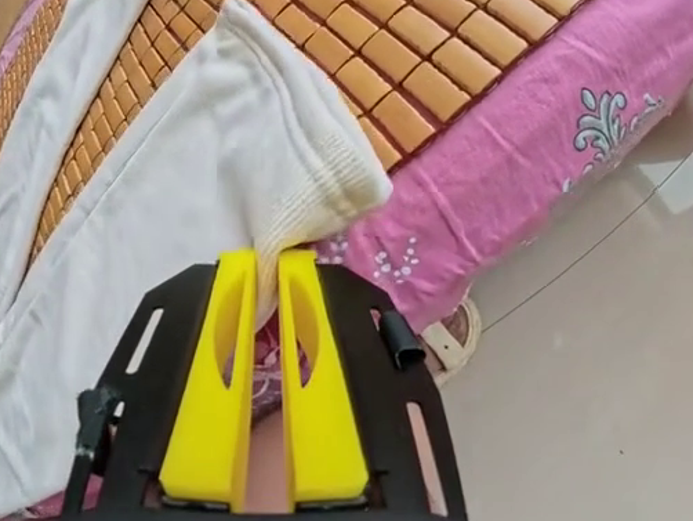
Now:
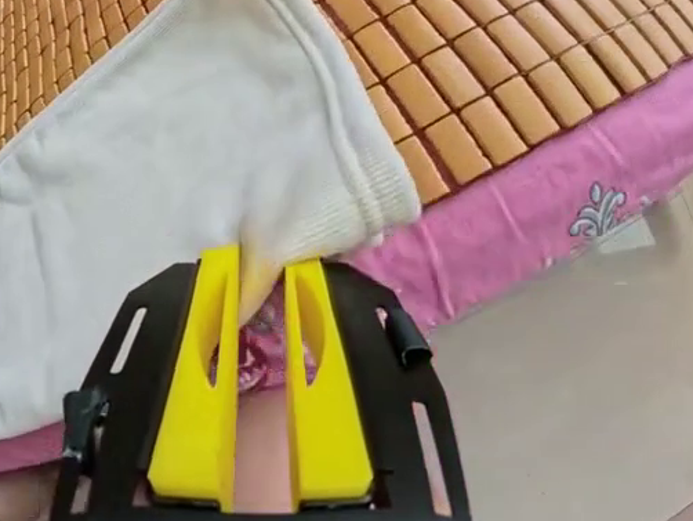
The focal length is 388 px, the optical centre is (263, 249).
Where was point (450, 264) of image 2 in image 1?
[458, 205]
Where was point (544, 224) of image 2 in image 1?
[544, 143]
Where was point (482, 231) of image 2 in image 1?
[480, 164]
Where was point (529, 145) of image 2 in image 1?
[502, 68]
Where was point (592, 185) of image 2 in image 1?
[582, 92]
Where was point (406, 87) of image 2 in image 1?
[379, 51]
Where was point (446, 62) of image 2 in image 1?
[410, 18]
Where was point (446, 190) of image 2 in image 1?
[432, 130]
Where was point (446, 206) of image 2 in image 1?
[435, 147]
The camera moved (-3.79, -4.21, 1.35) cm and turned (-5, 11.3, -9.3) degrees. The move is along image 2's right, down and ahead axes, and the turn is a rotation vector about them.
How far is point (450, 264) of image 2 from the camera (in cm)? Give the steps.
Match in image 1: (458, 205)
Lens distortion: too large to triangulate
Depth by eye ≈ 22.6 cm
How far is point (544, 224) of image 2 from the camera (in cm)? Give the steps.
Match in image 1: (544, 143)
Lens distortion: too large to triangulate
Depth by eye ≈ 20.8 cm
